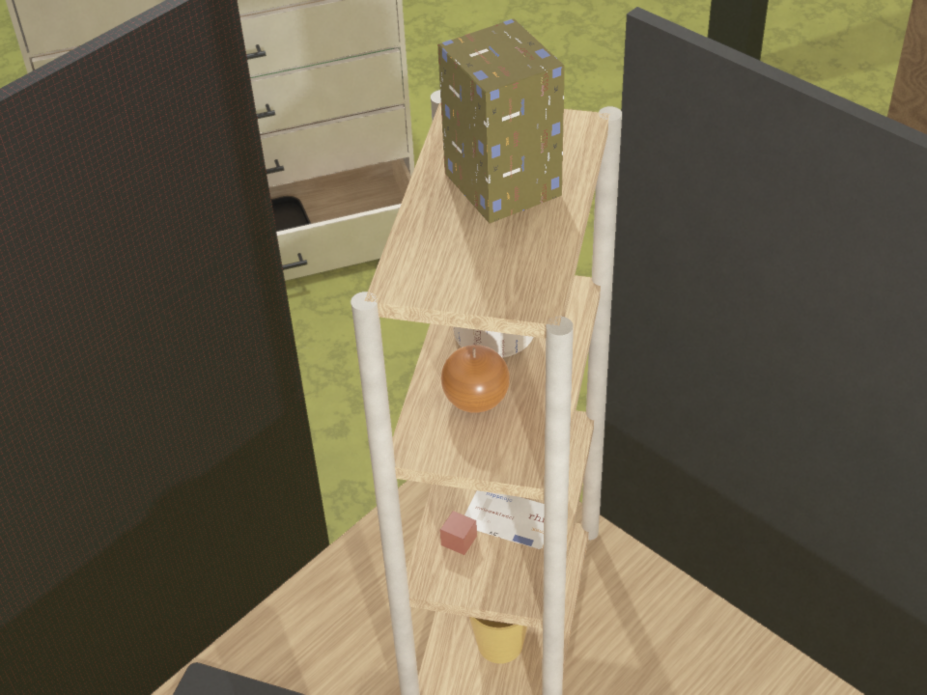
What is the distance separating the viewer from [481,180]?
3.650 feet

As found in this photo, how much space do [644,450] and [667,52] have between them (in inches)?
26.85

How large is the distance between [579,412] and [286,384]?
2.210 feet

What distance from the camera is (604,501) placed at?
223.5cm

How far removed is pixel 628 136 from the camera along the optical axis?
172.1 cm

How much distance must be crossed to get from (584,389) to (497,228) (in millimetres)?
1681

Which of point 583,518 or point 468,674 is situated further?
point 583,518

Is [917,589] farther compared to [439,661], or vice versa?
[917,589]

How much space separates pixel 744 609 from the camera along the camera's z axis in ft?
6.975

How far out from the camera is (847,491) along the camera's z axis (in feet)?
5.918

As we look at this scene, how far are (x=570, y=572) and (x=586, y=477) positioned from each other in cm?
11.6

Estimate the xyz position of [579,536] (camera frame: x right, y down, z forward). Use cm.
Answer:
(13.5, 21.9, 163.9)

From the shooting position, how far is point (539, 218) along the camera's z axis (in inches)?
44.69

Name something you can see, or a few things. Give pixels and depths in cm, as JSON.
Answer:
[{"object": "block", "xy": [459, 533], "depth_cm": 137.2}, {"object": "box", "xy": [502, 119], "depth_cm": 106.6}]

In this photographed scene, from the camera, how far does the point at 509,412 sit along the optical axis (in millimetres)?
1253

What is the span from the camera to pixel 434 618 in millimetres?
1567

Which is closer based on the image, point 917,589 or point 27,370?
point 27,370

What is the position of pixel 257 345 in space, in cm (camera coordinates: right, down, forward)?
(-28.7, -0.3, 196.8)
